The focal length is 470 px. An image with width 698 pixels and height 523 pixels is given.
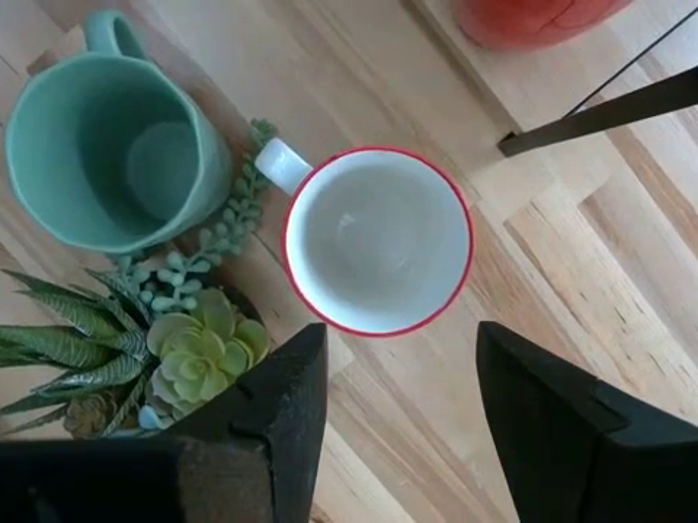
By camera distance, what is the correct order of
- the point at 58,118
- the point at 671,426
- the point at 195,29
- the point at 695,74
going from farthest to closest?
the point at 195,29
the point at 58,118
the point at 695,74
the point at 671,426

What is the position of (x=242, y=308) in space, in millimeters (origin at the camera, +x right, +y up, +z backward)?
(-59, -26, -264)

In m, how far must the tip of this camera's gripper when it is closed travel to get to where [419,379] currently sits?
0.224

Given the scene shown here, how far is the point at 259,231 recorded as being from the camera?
0.311m

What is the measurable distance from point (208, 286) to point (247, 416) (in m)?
0.206

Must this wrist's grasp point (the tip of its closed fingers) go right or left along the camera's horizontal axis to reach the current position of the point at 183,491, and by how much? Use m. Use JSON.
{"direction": "left", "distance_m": 0.026}

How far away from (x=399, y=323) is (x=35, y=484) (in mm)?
183

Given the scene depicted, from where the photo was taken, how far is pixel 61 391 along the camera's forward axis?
21.4cm

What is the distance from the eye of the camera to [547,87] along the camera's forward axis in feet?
0.845

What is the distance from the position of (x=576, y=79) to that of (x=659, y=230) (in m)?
0.127

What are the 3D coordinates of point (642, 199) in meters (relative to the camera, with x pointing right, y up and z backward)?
(0.196, 0.041, -0.309)

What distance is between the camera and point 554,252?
312mm

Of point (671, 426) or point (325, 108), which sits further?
point (325, 108)

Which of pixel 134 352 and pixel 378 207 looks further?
pixel 378 207

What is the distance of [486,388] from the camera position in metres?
0.096

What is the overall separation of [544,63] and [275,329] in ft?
0.750

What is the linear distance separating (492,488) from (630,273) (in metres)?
0.178

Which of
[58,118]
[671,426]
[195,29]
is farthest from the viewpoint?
[195,29]

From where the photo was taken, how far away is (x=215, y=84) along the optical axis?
30.3 centimetres

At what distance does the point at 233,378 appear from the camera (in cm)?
24.3

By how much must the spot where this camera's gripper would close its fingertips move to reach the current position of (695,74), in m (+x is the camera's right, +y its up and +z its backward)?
(0.085, 0.072, -0.021)

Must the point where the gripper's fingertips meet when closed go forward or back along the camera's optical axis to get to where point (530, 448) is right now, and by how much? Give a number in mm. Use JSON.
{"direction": "back", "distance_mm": 30}

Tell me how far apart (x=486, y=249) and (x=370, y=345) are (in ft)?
0.331

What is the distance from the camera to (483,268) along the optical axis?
314mm

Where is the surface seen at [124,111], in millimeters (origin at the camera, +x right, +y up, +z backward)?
(-124, 83, -263)

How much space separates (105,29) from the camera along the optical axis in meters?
0.222

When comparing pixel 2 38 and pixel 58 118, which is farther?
pixel 2 38
